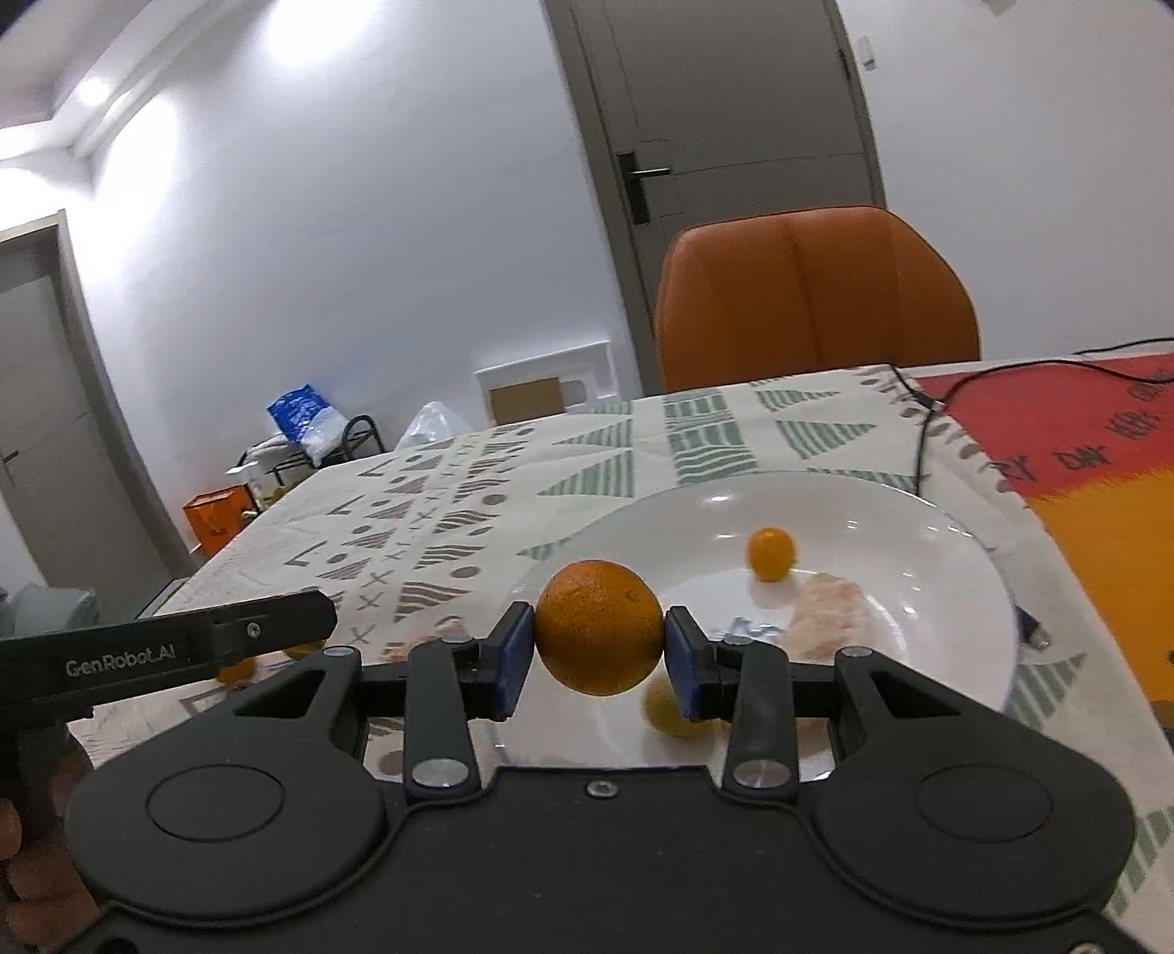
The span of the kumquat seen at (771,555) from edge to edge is 2.5 cm.
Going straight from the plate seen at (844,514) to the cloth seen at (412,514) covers 33.3 cm.
